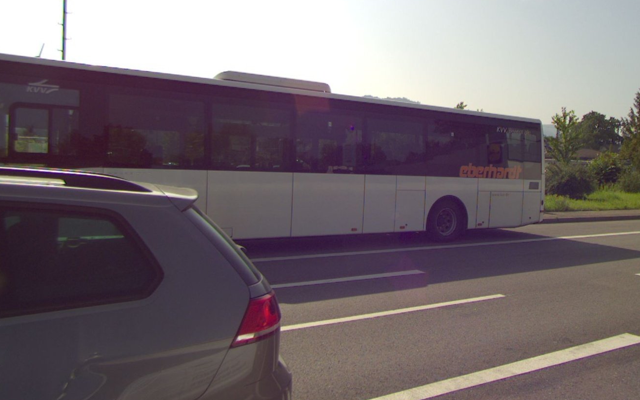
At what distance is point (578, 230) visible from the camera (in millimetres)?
12369

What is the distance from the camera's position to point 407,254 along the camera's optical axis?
8477 millimetres

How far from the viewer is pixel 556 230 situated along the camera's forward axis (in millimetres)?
12360

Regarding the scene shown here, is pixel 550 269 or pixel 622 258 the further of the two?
pixel 622 258

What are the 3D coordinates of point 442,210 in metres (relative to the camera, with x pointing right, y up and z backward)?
(2.87, -0.26, -10.97)

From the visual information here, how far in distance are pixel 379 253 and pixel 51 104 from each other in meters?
5.73

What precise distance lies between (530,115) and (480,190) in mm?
2530

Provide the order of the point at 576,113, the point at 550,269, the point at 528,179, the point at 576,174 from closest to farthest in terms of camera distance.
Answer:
the point at 550,269 < the point at 528,179 < the point at 576,174 < the point at 576,113

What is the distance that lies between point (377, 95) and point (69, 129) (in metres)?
5.50

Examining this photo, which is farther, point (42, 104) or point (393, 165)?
point (393, 165)

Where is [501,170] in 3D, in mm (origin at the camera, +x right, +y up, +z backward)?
(4445, 694, -11280)

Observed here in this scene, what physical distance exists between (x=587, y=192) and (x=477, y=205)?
15.6 metres

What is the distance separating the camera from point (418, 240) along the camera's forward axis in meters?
10.2

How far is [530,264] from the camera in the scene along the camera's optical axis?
7691 mm

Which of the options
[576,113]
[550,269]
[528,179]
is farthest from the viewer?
[576,113]

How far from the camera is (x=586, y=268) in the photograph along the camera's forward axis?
7456mm

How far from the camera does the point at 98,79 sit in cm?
748

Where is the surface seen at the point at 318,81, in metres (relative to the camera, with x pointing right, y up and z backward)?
(-0.01, 2.21, -9.29)

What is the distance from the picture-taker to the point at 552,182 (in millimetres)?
22314

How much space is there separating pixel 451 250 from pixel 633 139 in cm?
2265

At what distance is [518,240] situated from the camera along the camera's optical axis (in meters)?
10.4

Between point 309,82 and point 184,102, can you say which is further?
point 184,102

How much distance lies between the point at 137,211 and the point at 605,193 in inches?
1002
